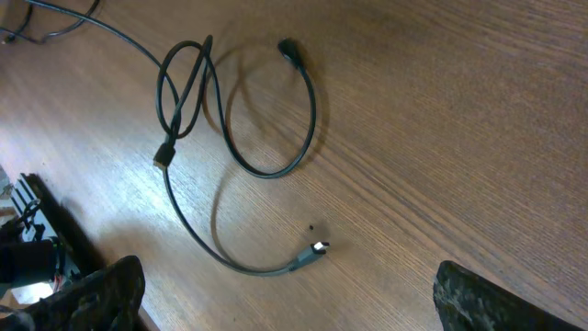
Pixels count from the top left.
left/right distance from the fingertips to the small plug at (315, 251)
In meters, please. right by 0.023
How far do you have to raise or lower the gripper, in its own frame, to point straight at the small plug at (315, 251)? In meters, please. down by 0.131
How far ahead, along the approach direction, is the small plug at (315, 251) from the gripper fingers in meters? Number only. 0.164
